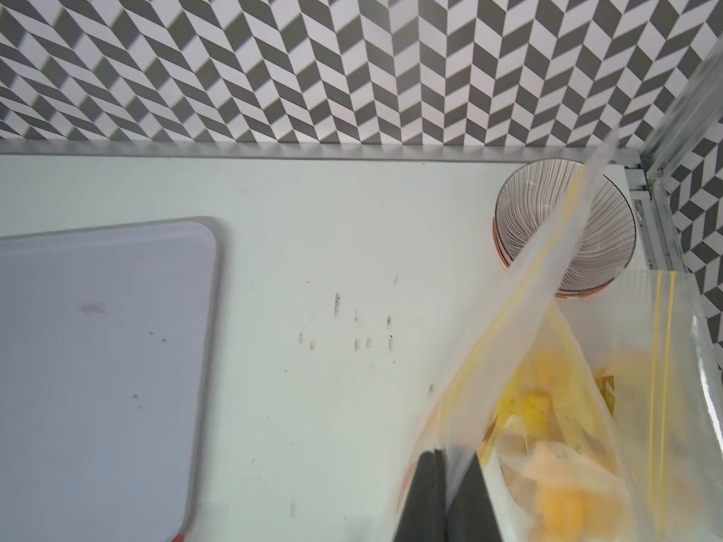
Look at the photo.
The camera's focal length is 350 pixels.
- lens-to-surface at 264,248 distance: 38 centimeters
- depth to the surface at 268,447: 30 centimeters
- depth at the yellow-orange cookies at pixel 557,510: 23 centimeters
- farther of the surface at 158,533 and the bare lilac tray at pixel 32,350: the bare lilac tray at pixel 32,350
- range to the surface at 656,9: 25 centimeters
